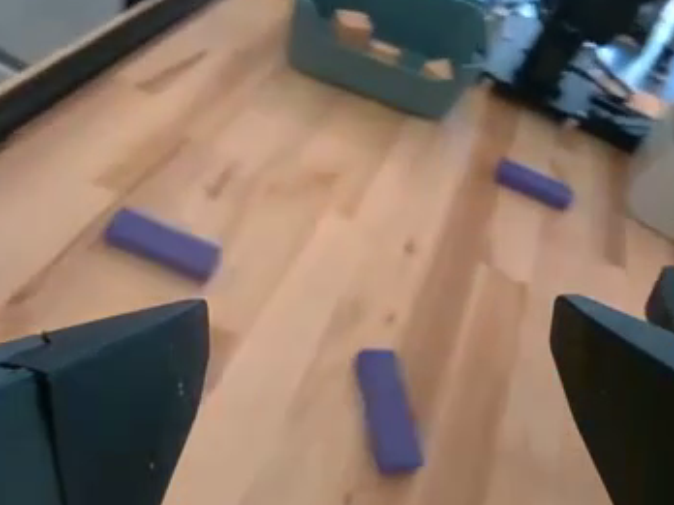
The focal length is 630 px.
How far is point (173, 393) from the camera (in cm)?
8.9
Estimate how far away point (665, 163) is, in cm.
59.5
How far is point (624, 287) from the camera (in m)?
0.554
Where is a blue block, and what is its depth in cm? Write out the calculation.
Location: (386, 407)
Opposite edges: (376, 350), (401, 473)
Size in pixels = √((401 - 376)² + (473 - 350)²) = 126 px
Actual size ≈ 7.7 cm
Depth = focal length × actual size / size in pixels = 630 × 7.7 / 126 = 38.5 cm
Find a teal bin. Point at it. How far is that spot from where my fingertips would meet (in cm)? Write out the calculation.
Where the fingertips would meet: pixel (380, 327), depth ≈ 11.0 cm
Teal bin: pixel (425, 20), depth ≈ 69.0 cm
Forward = object depth - fingertip depth = 69.0 - 11.0 = 58.0 cm
Right of the fingertips ≈ 10.3 cm
Down from the fingertips ≈ -23.6 cm
Total distance = √(forward² + right² + down²) = √(58.0² + 10.3² + (-23.6)²) = 63.5 cm
